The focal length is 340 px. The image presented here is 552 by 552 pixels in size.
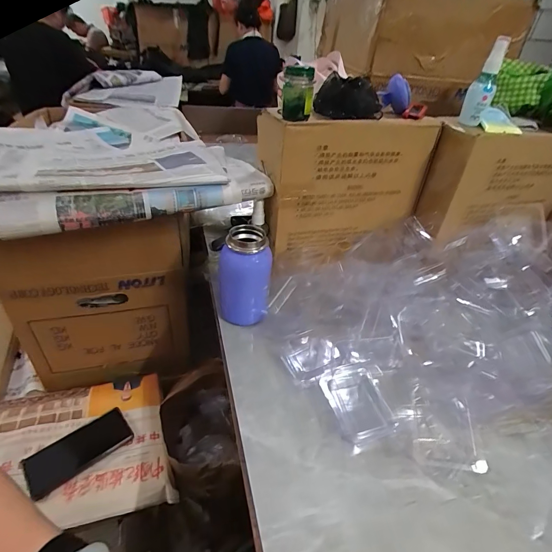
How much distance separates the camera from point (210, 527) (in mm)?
838

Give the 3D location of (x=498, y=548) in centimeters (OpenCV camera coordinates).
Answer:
(21.3, 26.0, 32.3)

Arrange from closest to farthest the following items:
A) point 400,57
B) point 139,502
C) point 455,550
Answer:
point 455,550 < point 139,502 < point 400,57

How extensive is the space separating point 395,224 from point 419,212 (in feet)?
0.16

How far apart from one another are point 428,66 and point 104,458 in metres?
0.99

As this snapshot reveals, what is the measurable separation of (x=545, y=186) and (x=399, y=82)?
351 millimetres

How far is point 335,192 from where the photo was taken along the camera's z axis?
583 mm

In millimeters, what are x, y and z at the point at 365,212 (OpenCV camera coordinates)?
(167, -117, 629)

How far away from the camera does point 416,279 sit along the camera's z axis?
55.9cm

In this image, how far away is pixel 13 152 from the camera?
24.43 inches

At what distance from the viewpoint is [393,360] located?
47.2cm

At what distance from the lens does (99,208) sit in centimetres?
45.4

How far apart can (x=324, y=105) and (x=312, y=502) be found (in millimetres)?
548

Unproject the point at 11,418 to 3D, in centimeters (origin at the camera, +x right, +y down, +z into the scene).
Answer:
(-50.8, 27.3, 64.9)

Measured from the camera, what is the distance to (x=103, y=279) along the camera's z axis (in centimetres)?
61.8

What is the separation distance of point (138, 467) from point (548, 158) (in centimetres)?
90.9

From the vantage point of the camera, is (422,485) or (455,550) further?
(422,485)

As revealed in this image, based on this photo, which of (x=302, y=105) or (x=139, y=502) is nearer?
(x=302, y=105)

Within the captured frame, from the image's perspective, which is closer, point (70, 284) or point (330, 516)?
point (330, 516)

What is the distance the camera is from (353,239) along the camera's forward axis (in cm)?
65.3

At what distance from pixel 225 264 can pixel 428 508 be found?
366 mm

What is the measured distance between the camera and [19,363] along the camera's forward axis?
2.800ft

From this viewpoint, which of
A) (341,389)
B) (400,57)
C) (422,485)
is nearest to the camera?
(422,485)
